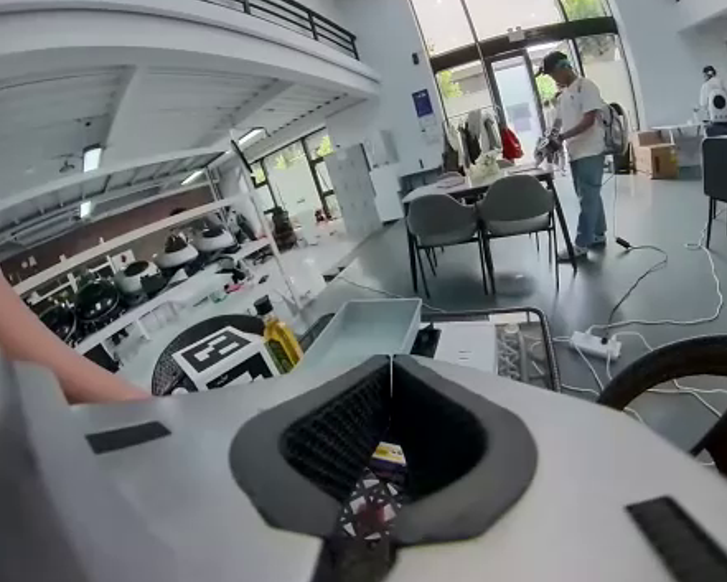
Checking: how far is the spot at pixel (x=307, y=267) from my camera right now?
389.1 cm
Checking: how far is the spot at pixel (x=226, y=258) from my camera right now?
177.1 cm
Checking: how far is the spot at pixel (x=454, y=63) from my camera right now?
296.8 cm
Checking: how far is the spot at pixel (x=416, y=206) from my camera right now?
143.4 cm
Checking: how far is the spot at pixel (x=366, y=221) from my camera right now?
475.7 cm
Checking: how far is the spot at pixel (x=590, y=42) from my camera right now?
172.0 cm
